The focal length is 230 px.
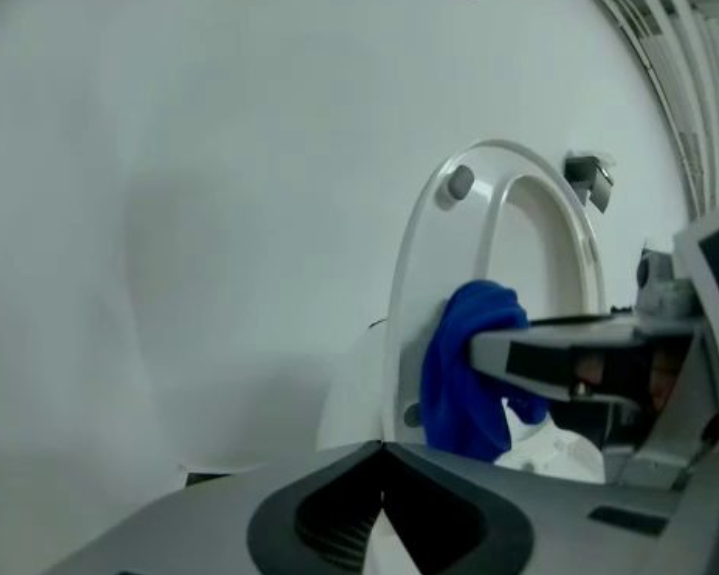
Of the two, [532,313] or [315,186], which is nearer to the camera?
[532,313]

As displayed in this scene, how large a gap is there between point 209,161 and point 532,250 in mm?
500

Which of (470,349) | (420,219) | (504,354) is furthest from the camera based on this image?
(420,219)

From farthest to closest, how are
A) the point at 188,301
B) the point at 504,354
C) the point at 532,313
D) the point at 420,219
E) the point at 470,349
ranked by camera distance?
the point at 188,301
the point at 532,313
the point at 420,219
the point at 470,349
the point at 504,354

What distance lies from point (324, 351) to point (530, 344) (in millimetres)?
428

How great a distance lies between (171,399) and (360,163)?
24.46 inches

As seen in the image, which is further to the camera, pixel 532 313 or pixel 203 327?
pixel 203 327

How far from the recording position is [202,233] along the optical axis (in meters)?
0.377

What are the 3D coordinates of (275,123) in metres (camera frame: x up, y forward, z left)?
(0.290, 0.372, 0.149)

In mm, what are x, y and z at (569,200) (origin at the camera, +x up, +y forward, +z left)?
(129, 243, -276)

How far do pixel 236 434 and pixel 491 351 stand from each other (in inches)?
23.15

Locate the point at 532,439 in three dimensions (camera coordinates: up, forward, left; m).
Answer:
(-0.194, 0.219, -0.228)

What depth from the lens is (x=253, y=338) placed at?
0.434 meters

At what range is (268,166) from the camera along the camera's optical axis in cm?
38.6

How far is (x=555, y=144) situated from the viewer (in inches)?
21.15

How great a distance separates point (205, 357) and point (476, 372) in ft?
1.600

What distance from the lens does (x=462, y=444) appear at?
12.4 cm

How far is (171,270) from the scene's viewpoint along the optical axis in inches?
14.61

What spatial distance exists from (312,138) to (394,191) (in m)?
0.180

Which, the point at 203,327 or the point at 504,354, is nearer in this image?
the point at 504,354

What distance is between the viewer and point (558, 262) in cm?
25.2

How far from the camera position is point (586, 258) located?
0.253 m

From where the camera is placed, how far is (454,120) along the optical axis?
453mm
